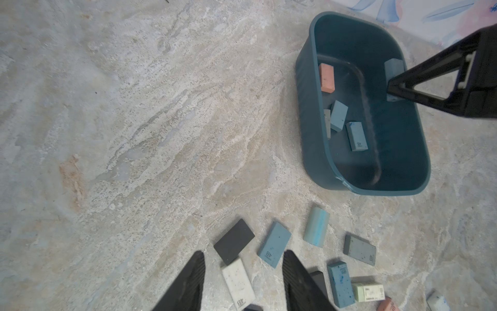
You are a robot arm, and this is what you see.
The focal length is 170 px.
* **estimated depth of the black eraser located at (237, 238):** 20.4 centimeters
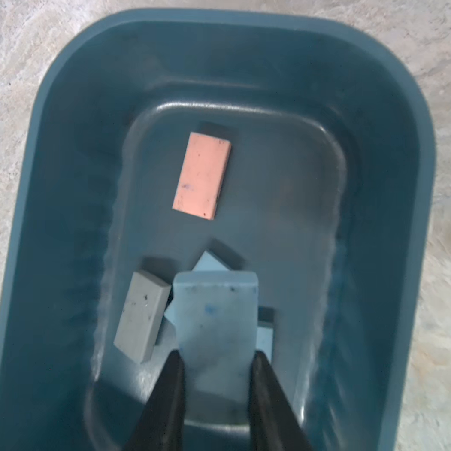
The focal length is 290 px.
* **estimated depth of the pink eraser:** 16.9 centimeters
